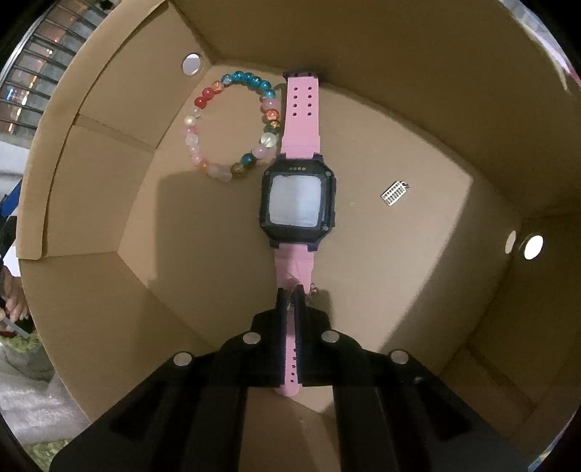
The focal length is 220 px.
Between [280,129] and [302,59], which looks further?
[280,129]

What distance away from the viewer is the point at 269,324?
87mm

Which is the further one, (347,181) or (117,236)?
(117,236)

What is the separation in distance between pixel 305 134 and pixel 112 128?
0.417ft

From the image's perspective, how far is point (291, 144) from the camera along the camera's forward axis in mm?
118

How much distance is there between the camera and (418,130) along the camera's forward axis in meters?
0.108

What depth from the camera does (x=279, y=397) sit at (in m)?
0.139

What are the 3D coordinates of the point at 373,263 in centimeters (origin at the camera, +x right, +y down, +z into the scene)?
(5.0, 1.3, 12.3)

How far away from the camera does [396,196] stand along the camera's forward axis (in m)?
0.118

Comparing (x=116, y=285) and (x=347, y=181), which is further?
(x=116, y=285)

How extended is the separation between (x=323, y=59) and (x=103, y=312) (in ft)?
0.724

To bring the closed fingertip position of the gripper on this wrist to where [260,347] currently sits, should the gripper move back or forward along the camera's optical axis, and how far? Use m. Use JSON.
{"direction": "back", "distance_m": 0.054}

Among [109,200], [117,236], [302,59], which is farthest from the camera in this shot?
[117,236]

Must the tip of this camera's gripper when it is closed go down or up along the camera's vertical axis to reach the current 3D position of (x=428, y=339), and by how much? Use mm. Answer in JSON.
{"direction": "down", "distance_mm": 29}

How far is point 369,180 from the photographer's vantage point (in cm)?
12.2

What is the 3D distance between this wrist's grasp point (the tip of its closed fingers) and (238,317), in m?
0.041

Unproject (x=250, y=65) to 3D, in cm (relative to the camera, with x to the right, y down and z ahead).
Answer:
(-2.9, -13.2, 12.9)

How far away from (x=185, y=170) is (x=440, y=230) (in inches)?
7.08

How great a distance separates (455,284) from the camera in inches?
4.34

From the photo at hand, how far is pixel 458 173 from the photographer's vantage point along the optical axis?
0.106 m

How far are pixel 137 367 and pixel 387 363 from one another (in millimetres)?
144

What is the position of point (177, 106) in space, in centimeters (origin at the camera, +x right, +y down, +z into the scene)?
(-8.7, -10.6, 13.7)

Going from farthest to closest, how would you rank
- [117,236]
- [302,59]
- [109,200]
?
[117,236] → [109,200] → [302,59]

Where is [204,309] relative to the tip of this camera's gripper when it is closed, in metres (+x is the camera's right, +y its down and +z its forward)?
(-0.062, 0.014, 0.020)

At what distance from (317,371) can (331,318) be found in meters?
0.066

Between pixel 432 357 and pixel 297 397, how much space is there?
102 mm

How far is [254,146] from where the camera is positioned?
136 mm
